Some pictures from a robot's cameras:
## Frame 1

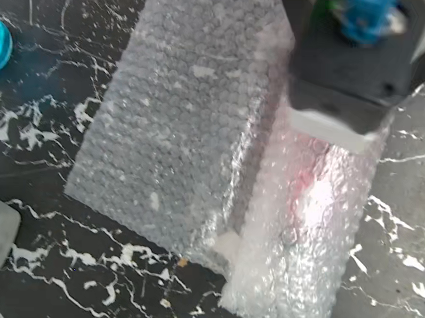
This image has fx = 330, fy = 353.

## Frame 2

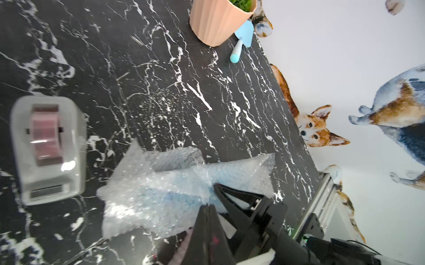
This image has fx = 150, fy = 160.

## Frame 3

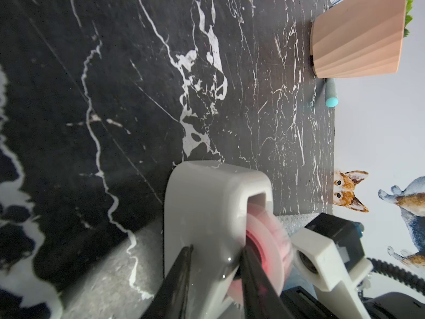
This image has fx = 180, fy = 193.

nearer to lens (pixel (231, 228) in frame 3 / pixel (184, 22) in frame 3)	pixel (231, 228) in frame 3
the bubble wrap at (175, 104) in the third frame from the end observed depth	291 millimeters
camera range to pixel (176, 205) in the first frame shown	278 millimeters
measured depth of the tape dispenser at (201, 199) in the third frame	94 millimeters
